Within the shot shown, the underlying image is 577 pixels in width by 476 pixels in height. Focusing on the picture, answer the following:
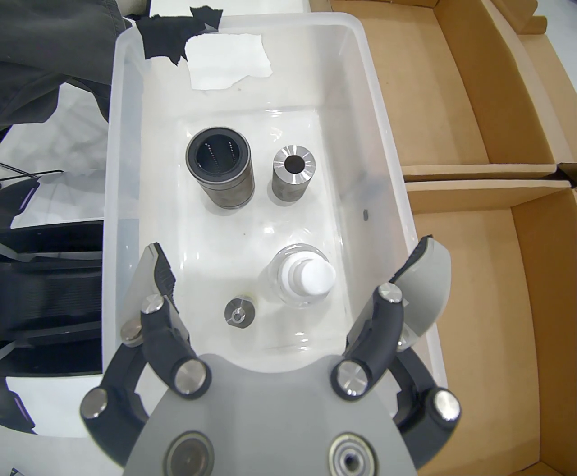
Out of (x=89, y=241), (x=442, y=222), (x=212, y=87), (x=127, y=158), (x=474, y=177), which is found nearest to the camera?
(x=127, y=158)

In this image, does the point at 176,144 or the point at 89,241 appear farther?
the point at 89,241

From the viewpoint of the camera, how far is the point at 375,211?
16.7cm

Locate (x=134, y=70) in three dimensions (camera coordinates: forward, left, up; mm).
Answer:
(168, 122, 132)

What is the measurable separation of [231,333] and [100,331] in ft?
1.564

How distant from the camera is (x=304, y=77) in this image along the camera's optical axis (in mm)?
218

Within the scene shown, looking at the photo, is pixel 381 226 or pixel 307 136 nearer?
pixel 381 226

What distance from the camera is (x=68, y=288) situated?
18.29 inches

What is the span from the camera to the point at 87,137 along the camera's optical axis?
32.14 inches

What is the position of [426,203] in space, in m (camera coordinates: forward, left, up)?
(0.209, -0.143, 0.026)

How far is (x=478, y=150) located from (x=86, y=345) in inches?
32.33

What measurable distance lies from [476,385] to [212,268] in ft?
1.006

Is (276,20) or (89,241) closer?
(276,20)

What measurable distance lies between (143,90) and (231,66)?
82 mm

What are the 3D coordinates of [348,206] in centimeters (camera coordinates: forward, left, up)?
(22.0, -6.7, 2.4)

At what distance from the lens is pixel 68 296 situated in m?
0.462

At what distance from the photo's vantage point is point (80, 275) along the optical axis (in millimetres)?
479

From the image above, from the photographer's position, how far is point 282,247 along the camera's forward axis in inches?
9.04

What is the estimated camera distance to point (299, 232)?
0.233 m

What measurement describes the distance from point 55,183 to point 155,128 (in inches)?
16.21

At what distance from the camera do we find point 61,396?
0.371 meters

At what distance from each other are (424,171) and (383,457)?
0.196m

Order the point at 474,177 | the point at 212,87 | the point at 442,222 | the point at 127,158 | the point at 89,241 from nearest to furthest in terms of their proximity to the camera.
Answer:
the point at 127,158 < the point at 474,177 < the point at 212,87 < the point at 442,222 < the point at 89,241
